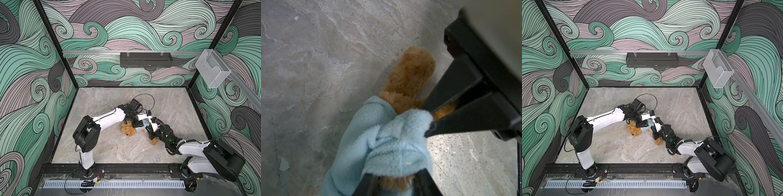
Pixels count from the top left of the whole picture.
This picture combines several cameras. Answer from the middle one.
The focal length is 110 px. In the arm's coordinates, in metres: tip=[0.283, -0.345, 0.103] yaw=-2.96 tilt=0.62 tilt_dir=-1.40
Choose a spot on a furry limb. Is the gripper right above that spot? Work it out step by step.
Furry limb: at (408, 76)
Going straight down, the gripper lands at: (394, 164)
Error right in the picture ~ 0.021 m
Error up in the picture ~ 0.090 m
Picture right, in the arm's axes = (cos(yaw), sin(yaw)) = (cos(-2.96), sin(-2.96)) = (-0.984, -0.181)
Picture up, in the arm's axes = (-sin(yaw), cos(yaw)) = (0.181, -0.984)
Move = error right * picture right + error up * picture up = 0.021 * (-0.984, -0.181) + 0.090 * (0.181, -0.984) = (-0.004, -0.092) m
Target = tip + move = (0.283, -0.345) + (-0.004, -0.092) = (0.279, -0.437) m
Distance to move = sqrt((-0.004)**2 + (-0.092)**2) = 0.092 m
Lined up (within 0.02 m)? 0.092 >= 0.02, so no
